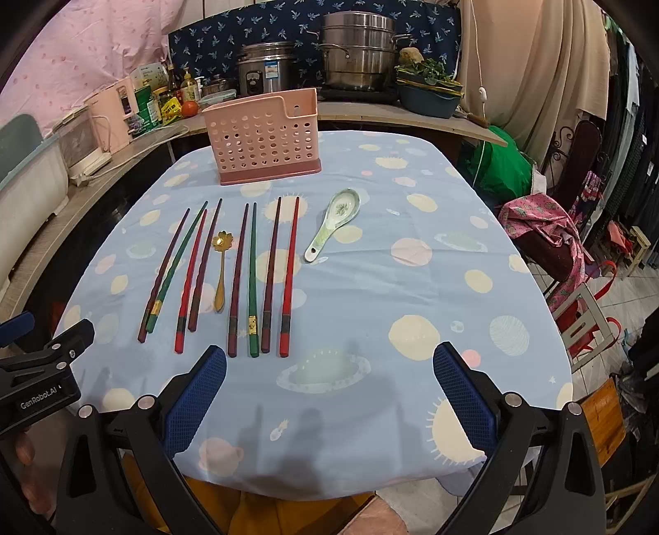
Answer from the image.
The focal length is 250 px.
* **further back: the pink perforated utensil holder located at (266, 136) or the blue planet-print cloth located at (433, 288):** pink perforated utensil holder
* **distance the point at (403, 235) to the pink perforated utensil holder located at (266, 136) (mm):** 265
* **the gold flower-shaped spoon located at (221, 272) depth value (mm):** 274
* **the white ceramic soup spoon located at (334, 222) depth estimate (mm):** 319
